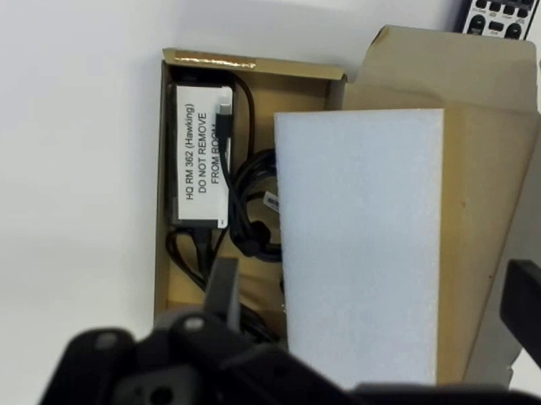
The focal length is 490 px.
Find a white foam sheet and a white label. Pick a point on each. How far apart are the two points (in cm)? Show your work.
White foam sheet: pixel (358, 157), depth ~ 34.7 cm
White label: pixel (201, 187), depth ~ 39.3 cm
Offset in the image plane ~ 12.0 cm
Depth offset = 39.3 - 34.7 = 4.6 cm
Straight-line distance = sqrt(offset in the image plane**2 + depth offset**2) = sqrt(12.0**2 + 4.6**2) = 12.9 cm
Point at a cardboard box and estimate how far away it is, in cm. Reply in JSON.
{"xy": [465, 74], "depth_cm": 31.1}
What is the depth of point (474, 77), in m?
0.309
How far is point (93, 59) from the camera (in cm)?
37.1
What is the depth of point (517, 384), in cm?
51.6
